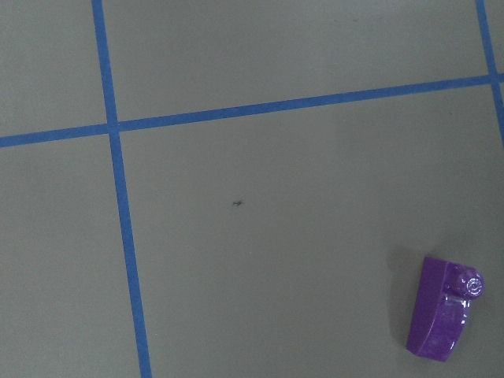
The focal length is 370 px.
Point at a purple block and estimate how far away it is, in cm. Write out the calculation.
Location: (449, 287)
Edges: (434, 359), (456, 263)
Size in the image = √((456 - 434)² + (359 - 263)²) = 98 px
Real size ≈ 9.2 cm
Depth = focal length × real size / size in the image = 370 × 9.2 / 98 = 34.7 cm
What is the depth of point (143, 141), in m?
0.356
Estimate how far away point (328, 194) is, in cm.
36.8
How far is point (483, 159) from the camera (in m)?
0.383
